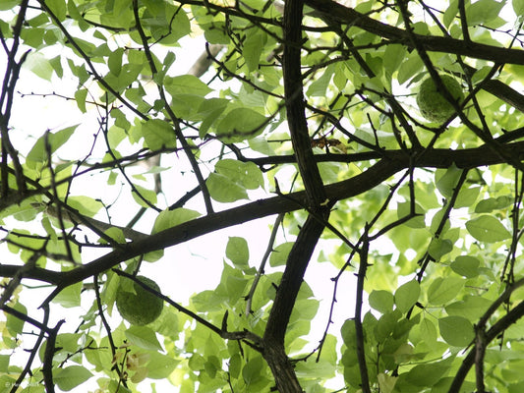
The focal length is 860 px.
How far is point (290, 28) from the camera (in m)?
1.530
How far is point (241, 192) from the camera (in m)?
1.720
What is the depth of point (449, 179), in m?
1.720
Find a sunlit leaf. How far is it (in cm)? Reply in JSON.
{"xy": [487, 229], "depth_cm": 176.1}
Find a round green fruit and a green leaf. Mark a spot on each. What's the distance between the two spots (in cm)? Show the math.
Round green fruit: at (138, 301), depth ≈ 174.3 cm
Green leaf: at (233, 180), depth ≈ 175.4 cm
Gap across the image ≈ 31.2 cm
Depth gap = 175.4 − 174.3 = 1.1 cm
Straight-line distance = √(gap across the image² + depth gap²) = √(31.2² + 1.1²) = 31.2 cm
